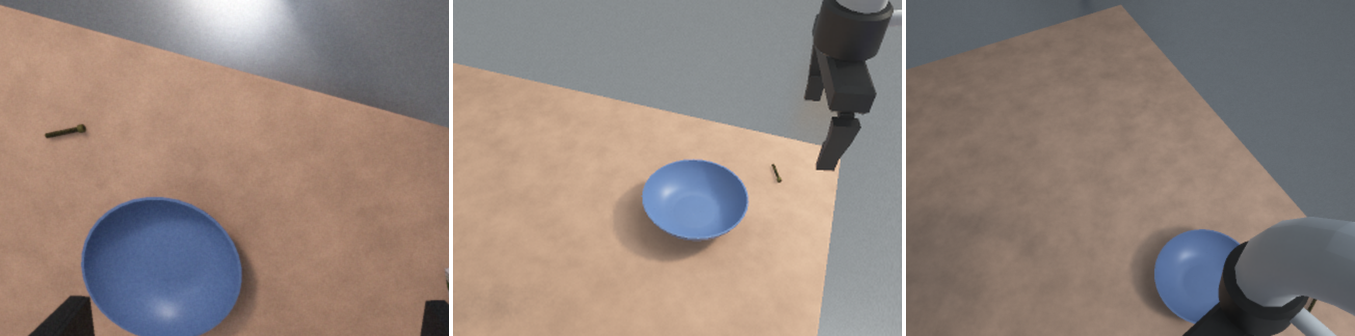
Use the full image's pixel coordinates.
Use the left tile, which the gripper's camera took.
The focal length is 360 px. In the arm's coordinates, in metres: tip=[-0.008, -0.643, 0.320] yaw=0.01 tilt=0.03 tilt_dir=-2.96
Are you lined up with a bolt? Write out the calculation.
Bolt: pixel (67, 131)
Going straight down, the gripper lands at: (267, 149)
Gap right in the picture ≈ -0.218 m
Gap up in the picture ≈ 0.016 m
Picture right, in the arm's axes = (cos(yaw), sin(yaw)) = (cos(0.01), sin(0.01)) = (1.000, 0.010)
Picture up, in the arm's axes = (-sin(yaw), cos(yaw)) = (-0.010, 1.000)
Move = gap right × picture right + gap up × picture up = -0.218 × (1.000, 0.010) + 0.016 × (-0.010, 1.000) = (-0.218, 0.014) m
New position = tip + move = (-0.008, -0.643) + (-0.218, 0.014) = (-0.226, -0.629) m
Distance to move = √((-0.218)² + 0.014²) = 0.218 m
Lined up (within 0.02 m)? 0.218 ≥ 0.02, so no
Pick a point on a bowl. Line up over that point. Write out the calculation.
Bowl: pixel (161, 268)
Going straight down, the gripper lands at: (267, 149)
Gap right in the picture ≈ -0.124 m
Gap up in the picture ≈ -0.148 m
Picture right, in the arm's axes = (cos(yaw), sin(yaw)) = (cos(0.01), sin(0.01)) = (1.000, 0.010)
Picture up, in the arm's axes = (-sin(yaw), cos(yaw)) = (-0.010, 1.000)
Move = gap right × picture right + gap up × picture up = -0.124 × (1.000, 0.010) + (-0.148) × (-0.010, 1.000) = (-0.123, -0.149) m
New position = tip + move = (-0.008, -0.643) + (-0.123, -0.149) = (-0.131, -0.792) m
Distance to move = √((-0.123)² + (-0.149)²) = 0.193 m
Lined up to begin with (within 0.02 m)? 0.193 ≥ 0.02, so no
